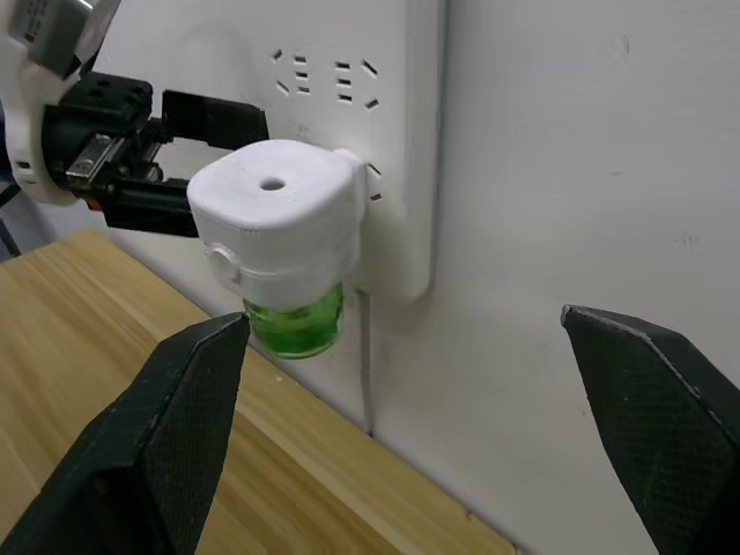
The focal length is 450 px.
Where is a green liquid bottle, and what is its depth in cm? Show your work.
Location: (298, 334)
Endpoints: (257, 333), (340, 317)
Apparent size = √((340 − 257)² + (333 − 317)²) = 85 px
Actual size ≈ 3.7 cm
Depth = focal length × actual size / apparent size = 450 × 3.7 / 85 = 19.6 cm
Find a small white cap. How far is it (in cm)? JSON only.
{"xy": [279, 207], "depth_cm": 14.7}
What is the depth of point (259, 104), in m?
0.222
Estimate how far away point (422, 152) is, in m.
0.185
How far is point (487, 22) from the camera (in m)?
0.158
